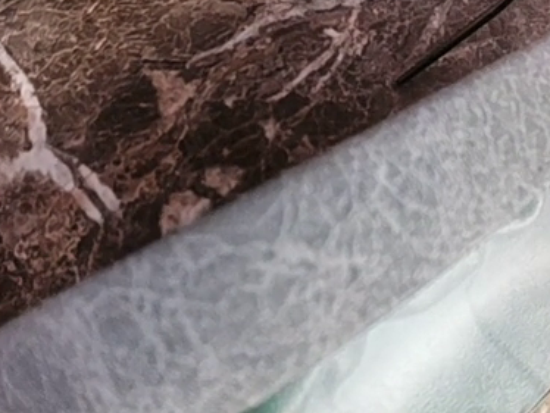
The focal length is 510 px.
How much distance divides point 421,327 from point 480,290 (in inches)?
0.86

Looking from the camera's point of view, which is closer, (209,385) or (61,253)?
(209,385)

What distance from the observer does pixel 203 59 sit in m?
0.140

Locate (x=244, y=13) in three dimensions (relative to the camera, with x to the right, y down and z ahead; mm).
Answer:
(-9, -59, 146)

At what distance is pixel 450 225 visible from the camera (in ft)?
0.163

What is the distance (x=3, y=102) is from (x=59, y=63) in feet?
0.063

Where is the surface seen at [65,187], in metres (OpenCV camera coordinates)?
(-0.054, -0.005, 0.123)

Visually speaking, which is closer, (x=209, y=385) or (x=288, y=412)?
(x=209, y=385)

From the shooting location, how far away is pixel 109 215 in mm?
125

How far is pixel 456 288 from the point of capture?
0.431 ft

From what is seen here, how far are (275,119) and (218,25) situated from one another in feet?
0.112

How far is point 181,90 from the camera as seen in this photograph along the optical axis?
136mm

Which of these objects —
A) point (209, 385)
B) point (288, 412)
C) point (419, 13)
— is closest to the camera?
point (209, 385)

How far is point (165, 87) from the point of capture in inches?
5.33

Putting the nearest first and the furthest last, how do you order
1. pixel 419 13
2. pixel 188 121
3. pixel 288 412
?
1. pixel 288 412
2. pixel 188 121
3. pixel 419 13

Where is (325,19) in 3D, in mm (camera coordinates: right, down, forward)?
(16, -59, 152)

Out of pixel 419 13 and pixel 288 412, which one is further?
pixel 419 13

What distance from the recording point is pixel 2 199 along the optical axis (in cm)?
11.9

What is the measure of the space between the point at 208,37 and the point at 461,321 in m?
0.109

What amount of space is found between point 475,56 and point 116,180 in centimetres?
12.7

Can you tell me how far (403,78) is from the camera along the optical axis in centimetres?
15.1

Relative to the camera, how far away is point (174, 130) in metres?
0.133
